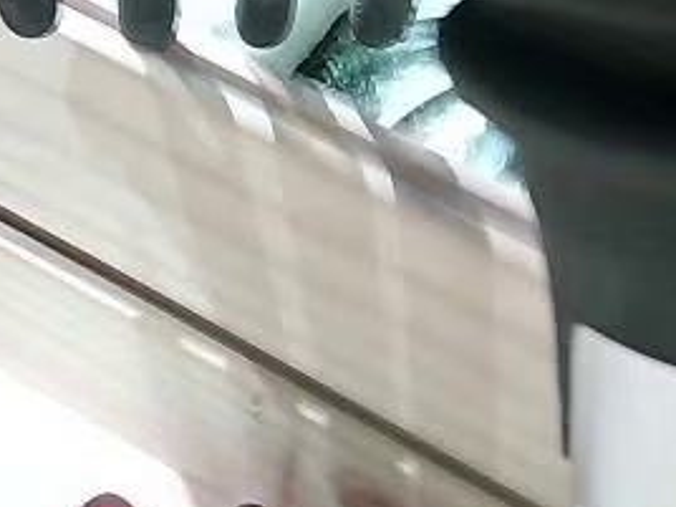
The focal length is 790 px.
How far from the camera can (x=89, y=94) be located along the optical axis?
6.94 inches

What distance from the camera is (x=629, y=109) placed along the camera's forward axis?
0.06 metres

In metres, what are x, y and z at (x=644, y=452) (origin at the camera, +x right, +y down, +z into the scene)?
(0.027, 0.018, 0.077)

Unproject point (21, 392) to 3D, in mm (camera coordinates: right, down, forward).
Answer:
(-108, 48, 258)

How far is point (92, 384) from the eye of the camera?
0.25m

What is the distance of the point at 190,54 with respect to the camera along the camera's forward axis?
0.17m

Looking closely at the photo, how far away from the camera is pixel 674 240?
66 millimetres

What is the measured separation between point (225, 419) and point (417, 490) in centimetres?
5.8

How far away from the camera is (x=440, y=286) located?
0.576ft

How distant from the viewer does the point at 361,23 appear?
161mm

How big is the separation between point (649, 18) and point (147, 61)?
129mm

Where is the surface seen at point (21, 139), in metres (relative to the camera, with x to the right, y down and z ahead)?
(-0.082, -0.029, 0.194)

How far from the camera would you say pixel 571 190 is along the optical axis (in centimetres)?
6.7

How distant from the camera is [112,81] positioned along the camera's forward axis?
0.565 ft

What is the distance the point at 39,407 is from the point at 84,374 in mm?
26
